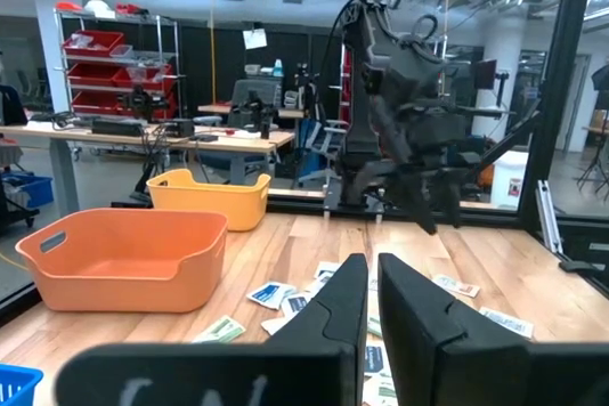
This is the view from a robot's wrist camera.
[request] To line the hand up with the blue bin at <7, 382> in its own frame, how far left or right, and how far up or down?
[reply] 24.0 centimetres left, 14.4 centimetres down
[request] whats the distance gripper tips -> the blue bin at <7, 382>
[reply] 29.7 centimetres
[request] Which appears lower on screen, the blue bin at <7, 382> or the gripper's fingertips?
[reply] the blue bin at <7, 382>
